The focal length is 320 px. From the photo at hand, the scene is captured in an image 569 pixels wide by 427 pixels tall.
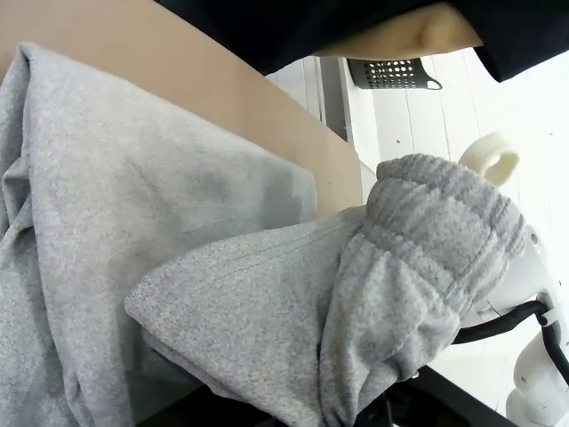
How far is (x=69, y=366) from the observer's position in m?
0.099

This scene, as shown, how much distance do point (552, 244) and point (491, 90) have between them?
92.9 cm

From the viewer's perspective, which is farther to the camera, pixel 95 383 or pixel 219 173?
pixel 219 173

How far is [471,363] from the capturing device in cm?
150.7

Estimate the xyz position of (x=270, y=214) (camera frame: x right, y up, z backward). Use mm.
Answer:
(-11, 2, -277)

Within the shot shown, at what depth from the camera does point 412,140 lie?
1.582 m

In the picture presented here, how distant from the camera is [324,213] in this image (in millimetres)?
433

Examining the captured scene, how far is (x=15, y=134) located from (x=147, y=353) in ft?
0.376

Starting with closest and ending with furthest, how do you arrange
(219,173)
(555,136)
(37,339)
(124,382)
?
(37,339)
(124,382)
(219,173)
(555,136)

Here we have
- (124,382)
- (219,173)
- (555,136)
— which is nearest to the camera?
(124,382)

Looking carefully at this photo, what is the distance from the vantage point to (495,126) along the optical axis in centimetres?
143.0

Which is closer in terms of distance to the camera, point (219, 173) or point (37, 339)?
point (37, 339)

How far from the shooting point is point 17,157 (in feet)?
0.291

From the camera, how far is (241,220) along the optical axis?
0.764ft

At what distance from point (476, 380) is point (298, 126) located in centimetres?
185.6

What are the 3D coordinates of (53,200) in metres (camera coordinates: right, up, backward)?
(-0.090, 0.007, -0.103)

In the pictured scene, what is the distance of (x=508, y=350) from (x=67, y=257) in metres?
1.868

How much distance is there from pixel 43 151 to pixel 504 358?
1.901 metres

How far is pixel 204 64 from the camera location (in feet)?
0.660

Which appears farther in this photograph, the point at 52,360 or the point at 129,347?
the point at 129,347

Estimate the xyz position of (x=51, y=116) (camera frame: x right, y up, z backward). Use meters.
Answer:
(-0.093, 0.041, -0.101)

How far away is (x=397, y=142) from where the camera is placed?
1608 mm

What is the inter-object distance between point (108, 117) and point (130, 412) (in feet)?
0.453
